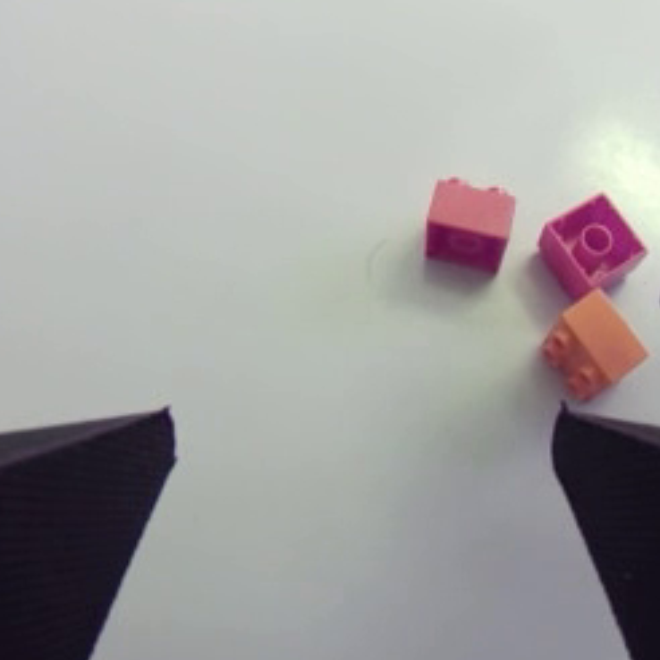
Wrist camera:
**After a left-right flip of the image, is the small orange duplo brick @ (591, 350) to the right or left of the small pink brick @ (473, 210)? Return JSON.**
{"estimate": "left"}

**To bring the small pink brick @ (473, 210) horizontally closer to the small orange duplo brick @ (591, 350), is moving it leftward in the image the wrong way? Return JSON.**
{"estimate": "yes"}

